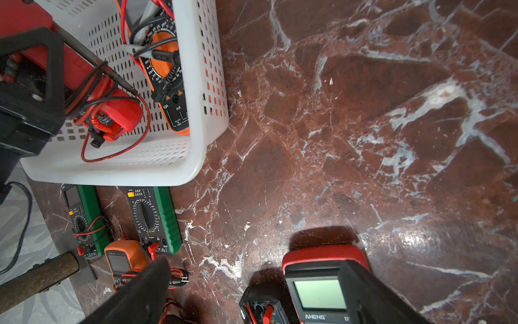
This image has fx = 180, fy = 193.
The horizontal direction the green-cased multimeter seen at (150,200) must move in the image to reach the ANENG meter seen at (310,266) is right.
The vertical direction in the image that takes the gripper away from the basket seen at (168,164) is down.
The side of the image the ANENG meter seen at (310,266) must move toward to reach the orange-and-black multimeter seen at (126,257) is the left.
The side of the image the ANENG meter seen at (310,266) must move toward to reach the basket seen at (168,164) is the left.
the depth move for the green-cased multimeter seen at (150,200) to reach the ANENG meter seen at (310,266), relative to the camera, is closer
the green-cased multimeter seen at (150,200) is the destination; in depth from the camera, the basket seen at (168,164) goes farther
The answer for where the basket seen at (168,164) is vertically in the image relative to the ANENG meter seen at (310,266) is up.
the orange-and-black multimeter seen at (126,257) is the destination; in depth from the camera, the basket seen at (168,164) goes farther
